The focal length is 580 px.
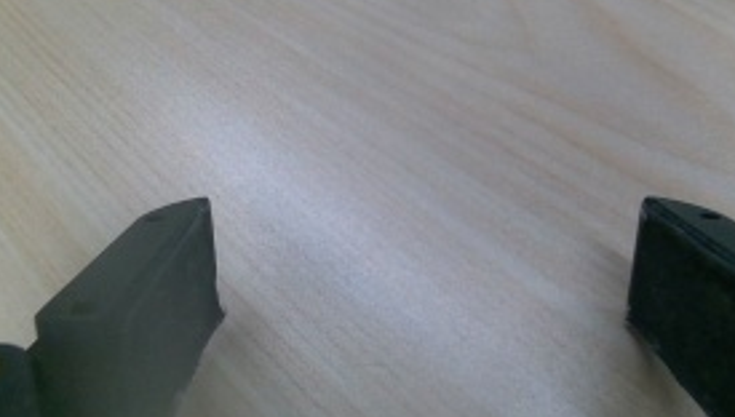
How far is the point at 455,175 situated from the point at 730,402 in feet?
0.208

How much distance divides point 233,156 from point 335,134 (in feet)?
0.074

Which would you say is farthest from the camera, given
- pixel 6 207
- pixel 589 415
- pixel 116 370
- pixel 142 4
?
pixel 142 4

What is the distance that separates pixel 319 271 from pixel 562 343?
46 millimetres

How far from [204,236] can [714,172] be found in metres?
0.099

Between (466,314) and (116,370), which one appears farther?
(466,314)

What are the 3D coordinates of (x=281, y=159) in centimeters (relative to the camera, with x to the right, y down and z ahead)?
(-1.8, -1.1, 12.5)

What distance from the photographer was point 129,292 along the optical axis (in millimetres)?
67

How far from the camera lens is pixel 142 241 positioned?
0.256 ft

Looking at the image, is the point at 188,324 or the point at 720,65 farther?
the point at 720,65

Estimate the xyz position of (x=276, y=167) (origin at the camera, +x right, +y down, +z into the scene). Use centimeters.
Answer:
(-1.9, -0.9, 12.4)

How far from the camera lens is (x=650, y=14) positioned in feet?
0.444

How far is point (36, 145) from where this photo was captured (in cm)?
13.1

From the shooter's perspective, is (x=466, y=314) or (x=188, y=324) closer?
(x=188, y=324)

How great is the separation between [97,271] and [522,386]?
0.230ft

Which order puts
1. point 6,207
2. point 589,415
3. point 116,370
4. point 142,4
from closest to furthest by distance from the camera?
point 116,370 < point 589,415 < point 6,207 < point 142,4

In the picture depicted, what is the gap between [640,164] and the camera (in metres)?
0.117

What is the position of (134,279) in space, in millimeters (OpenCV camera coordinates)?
(-28, 8, 69)

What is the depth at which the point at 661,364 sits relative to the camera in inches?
3.94

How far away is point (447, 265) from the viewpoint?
11.1cm

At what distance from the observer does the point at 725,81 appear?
0.125 m

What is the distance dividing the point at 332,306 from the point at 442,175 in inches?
1.38

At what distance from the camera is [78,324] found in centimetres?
6.1
